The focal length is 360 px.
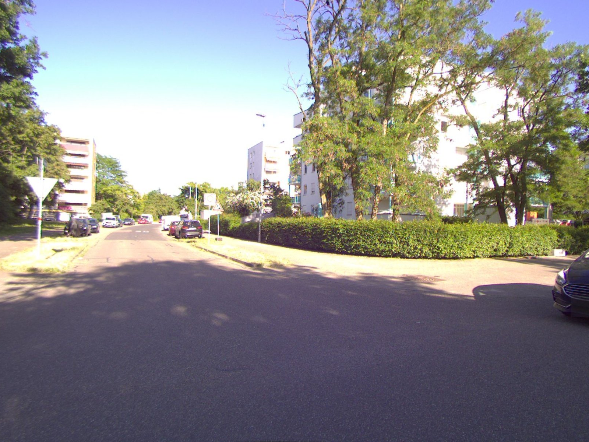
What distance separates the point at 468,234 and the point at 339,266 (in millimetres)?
6752

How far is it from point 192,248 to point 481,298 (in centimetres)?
1495

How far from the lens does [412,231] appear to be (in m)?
15.6

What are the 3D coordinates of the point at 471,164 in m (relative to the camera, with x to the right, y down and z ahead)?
(12.31, -3.80, 25.75)

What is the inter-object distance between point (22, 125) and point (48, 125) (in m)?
2.50

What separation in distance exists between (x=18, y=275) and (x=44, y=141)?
112 ft

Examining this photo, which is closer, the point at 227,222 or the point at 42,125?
the point at 227,222

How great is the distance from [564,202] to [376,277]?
182 feet

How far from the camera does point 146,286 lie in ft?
26.8

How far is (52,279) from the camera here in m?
9.08

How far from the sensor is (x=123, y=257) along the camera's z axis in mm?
13951

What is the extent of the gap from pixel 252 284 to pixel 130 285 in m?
2.81

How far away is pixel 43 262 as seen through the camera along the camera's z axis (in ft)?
35.6

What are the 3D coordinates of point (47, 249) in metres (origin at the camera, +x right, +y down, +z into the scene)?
(-10.08, 1.12, 14.43)

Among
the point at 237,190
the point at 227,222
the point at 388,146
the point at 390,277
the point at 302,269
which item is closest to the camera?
the point at 390,277

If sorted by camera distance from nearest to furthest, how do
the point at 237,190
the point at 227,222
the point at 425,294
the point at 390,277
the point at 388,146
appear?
the point at 425,294, the point at 390,277, the point at 388,146, the point at 227,222, the point at 237,190

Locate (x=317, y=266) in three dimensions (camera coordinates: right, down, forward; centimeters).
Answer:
(81, 153, 1282)

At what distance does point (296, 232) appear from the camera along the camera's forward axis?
20.3 m

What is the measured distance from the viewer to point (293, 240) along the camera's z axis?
20.9m

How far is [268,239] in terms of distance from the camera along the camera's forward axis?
82.5 ft

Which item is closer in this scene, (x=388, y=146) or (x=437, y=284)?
(x=437, y=284)

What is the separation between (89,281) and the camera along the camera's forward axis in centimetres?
862

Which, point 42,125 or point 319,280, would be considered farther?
point 42,125
